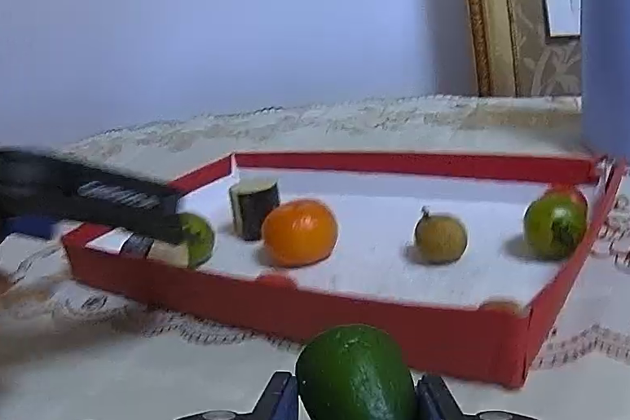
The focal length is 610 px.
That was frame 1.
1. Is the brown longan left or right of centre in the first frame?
right
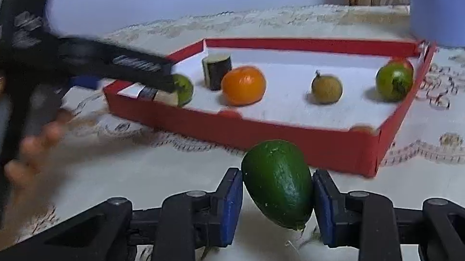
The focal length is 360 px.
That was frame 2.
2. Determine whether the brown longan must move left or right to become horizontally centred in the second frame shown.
left
